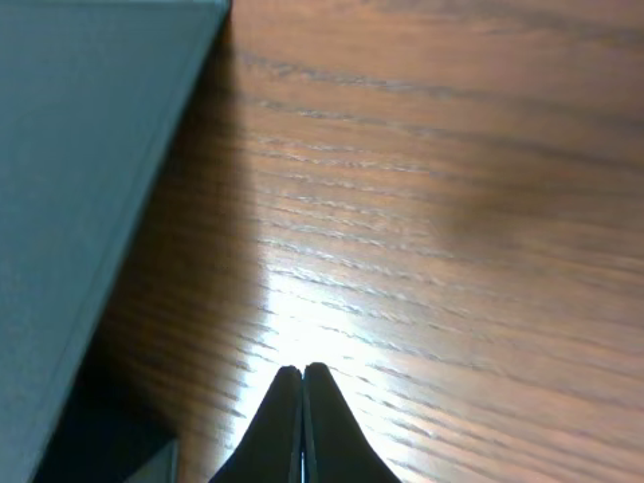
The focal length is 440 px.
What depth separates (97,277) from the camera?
0.12m

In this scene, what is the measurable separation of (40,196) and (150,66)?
0.184 ft

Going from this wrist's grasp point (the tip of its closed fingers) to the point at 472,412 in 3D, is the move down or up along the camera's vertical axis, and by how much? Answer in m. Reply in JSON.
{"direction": "down", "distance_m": 0.019}

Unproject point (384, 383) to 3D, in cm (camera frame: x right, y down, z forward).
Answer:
(2.1, 4.7, 14.7)

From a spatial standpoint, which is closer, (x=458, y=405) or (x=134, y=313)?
(x=458, y=405)

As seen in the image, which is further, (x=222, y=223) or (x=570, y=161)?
(x=222, y=223)

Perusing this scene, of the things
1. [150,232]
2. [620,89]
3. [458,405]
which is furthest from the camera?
[150,232]

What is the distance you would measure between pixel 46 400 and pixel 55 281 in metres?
0.03

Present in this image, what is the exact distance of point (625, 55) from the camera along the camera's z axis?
0.376 feet

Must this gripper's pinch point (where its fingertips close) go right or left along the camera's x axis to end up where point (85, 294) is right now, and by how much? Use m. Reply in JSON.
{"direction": "left", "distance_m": 0.061}

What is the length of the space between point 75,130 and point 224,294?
0.08m

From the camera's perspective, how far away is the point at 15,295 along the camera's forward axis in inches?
4.88

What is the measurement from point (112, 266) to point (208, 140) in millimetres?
59

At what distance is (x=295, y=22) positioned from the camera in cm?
13.9

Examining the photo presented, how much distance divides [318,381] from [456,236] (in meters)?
0.07

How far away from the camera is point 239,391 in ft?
0.54

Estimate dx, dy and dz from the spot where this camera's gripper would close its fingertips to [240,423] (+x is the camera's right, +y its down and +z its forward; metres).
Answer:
(-0.026, 0.036, 0.073)

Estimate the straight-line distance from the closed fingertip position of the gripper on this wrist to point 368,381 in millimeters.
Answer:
59

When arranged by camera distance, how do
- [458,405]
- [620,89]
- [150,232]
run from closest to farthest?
[620,89]
[458,405]
[150,232]

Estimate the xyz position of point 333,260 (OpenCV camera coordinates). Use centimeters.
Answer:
(0.4, 0.7, 14.7)

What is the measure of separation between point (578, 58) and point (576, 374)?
0.09 m

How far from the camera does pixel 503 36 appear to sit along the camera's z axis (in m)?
0.12

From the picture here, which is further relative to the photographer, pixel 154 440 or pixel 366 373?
pixel 154 440

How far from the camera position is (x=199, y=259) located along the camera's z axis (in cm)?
16.3

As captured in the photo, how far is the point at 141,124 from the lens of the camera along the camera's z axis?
136 millimetres

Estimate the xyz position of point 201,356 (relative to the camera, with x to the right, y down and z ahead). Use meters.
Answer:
(-0.047, 0.045, 0.169)

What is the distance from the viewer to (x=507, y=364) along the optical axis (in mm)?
134
